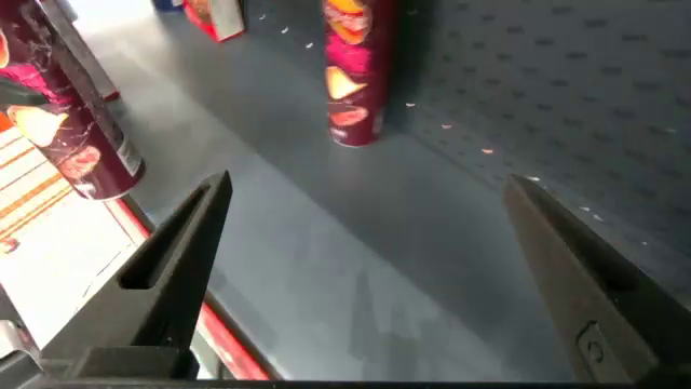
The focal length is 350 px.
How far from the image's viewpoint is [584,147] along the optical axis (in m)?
0.321

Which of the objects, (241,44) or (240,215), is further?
(241,44)

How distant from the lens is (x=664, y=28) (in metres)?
0.235

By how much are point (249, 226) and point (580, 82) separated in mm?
336

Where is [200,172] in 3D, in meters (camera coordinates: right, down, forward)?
(-0.172, -0.026, 0.420)

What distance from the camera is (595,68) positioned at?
0.909 feet

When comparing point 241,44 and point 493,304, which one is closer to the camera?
point 493,304

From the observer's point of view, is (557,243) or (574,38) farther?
(574,38)

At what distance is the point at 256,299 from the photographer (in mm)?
335

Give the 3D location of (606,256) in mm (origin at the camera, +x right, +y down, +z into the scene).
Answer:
(63, 15, 84)

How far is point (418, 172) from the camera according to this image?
0.433 meters

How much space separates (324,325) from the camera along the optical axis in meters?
0.324

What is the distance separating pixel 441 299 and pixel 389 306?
0.052 meters

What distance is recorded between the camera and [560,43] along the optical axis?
282 mm

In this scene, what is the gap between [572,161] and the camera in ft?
1.100

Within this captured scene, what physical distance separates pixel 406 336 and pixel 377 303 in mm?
40

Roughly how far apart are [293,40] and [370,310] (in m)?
0.382

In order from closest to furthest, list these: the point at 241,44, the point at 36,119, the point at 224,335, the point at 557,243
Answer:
1. the point at 557,243
2. the point at 36,119
3. the point at 224,335
4. the point at 241,44

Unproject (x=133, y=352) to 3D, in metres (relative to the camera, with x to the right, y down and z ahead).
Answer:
(-0.037, 0.028, 0.061)

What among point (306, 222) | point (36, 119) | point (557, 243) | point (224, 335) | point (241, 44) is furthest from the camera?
point (241, 44)

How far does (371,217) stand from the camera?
0.394 meters

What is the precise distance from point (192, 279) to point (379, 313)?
0.878 ft

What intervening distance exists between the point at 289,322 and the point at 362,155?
0.219m
